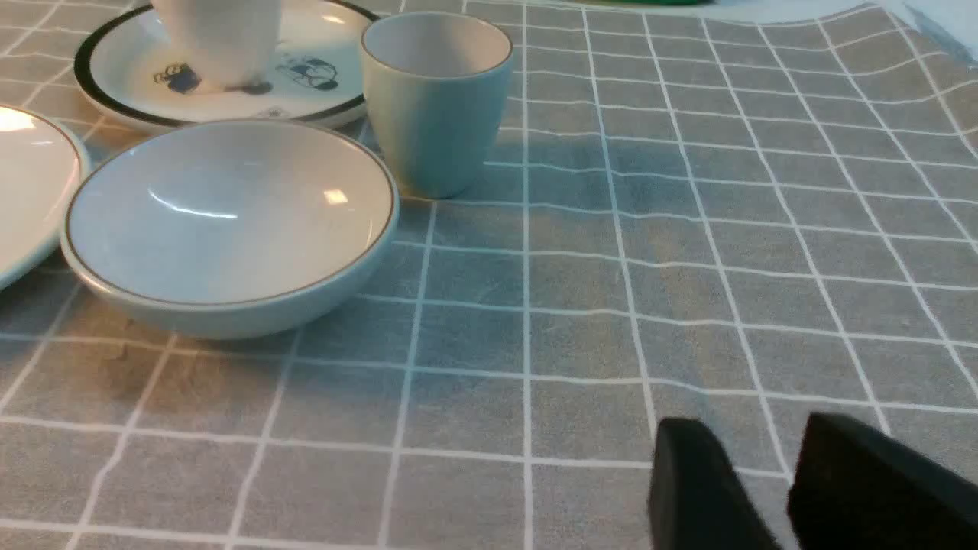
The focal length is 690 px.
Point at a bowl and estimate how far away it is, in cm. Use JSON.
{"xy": [229, 221], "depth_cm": 32.8}
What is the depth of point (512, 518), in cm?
24.2
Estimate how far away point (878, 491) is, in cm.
9.1
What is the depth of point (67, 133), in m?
0.349
